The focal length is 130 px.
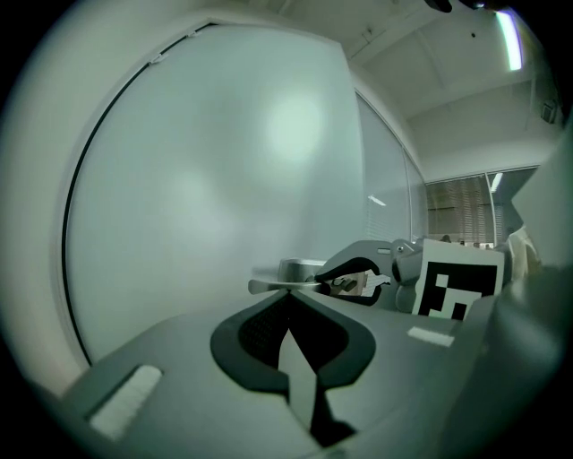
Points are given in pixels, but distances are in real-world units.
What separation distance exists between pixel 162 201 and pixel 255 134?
35.6 centimetres

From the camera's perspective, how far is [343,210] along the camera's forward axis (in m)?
0.564

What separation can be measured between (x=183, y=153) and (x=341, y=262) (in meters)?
0.473

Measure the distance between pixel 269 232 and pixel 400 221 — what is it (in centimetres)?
113.3

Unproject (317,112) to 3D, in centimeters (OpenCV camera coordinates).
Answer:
(14.6, -55.2, 52.5)

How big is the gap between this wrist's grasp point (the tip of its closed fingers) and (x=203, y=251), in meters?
0.328

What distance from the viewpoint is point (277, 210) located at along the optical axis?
17.33 inches

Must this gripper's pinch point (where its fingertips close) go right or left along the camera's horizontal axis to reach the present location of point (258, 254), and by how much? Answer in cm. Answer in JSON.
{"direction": "left", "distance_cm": 9.6}

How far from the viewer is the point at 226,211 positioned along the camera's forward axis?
0.368 metres

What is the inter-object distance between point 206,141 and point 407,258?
20.32 inches

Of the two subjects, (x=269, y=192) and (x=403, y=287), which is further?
(x=269, y=192)

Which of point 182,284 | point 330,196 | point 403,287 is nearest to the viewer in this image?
point 403,287

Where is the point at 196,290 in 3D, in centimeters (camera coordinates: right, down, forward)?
(-25.6, 18.0, 32.1)

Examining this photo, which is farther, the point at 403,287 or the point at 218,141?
the point at 218,141

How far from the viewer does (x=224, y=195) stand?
1.193ft

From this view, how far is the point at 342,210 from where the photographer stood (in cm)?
56.1

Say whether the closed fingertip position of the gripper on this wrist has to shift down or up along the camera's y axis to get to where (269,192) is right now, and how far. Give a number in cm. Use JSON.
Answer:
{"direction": "up", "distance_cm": 16.8}

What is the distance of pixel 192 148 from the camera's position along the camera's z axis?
1.037ft

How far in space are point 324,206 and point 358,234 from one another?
0.825ft

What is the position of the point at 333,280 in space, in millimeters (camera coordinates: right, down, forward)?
(68, 77, 184)

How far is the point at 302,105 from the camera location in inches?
19.21

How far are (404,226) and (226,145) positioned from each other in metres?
1.405

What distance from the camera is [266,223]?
42.2cm

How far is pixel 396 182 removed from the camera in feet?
3.041

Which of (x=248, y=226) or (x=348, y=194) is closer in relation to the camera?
(x=248, y=226)

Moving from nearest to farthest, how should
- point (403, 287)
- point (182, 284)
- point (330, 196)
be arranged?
point (403, 287), point (182, 284), point (330, 196)

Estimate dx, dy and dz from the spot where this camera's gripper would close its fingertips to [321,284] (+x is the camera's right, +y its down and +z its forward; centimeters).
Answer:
(4.0, 2.4, 6.3)
